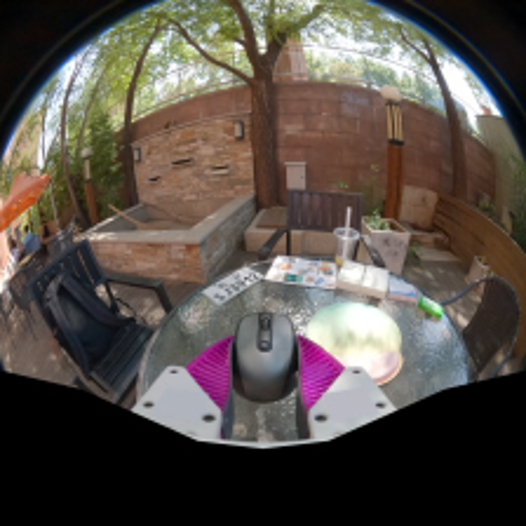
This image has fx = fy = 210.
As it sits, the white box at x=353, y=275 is 29 millimetres tall.
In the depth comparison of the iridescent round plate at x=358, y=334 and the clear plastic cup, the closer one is the iridescent round plate.
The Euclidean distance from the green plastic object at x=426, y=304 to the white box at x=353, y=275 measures 243 millimetres.
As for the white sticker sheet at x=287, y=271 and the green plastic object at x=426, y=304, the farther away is the white sticker sheet.
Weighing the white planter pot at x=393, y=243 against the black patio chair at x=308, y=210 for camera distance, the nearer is the black patio chair.
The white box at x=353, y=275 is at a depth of 553 millimetres.
